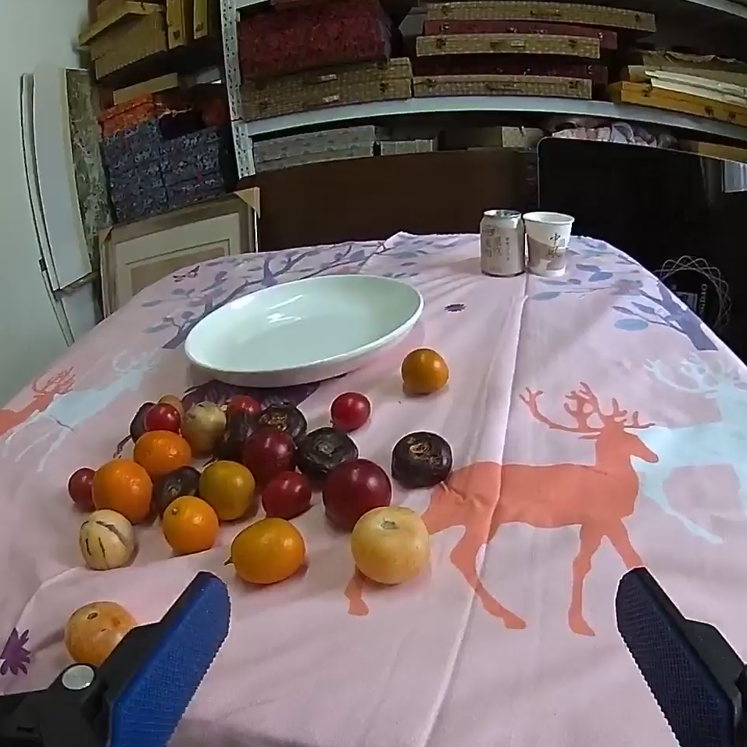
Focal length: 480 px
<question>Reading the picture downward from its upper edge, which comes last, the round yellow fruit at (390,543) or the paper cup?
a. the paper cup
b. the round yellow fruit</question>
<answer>b</answer>
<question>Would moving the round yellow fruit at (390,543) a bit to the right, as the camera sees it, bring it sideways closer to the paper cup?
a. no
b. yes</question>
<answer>b</answer>
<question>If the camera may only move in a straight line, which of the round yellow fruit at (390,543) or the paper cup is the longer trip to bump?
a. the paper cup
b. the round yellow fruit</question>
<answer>a</answer>
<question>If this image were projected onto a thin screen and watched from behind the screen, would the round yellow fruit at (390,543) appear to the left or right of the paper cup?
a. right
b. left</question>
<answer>a</answer>
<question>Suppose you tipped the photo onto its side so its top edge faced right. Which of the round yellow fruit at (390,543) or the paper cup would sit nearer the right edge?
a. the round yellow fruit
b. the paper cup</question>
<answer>b</answer>
